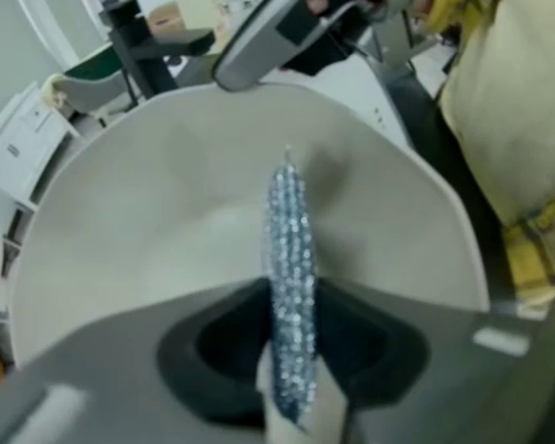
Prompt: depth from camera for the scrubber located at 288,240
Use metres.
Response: About 0.101 m.

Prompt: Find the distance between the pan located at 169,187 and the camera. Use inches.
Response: About 7.1 in.

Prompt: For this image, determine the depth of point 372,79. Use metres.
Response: About 0.284 m.

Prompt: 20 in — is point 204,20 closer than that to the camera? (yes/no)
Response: Yes.

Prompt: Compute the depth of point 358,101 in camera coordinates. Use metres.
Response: About 0.283 m.

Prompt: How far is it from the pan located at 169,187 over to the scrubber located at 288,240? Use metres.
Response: About 0.144 m.

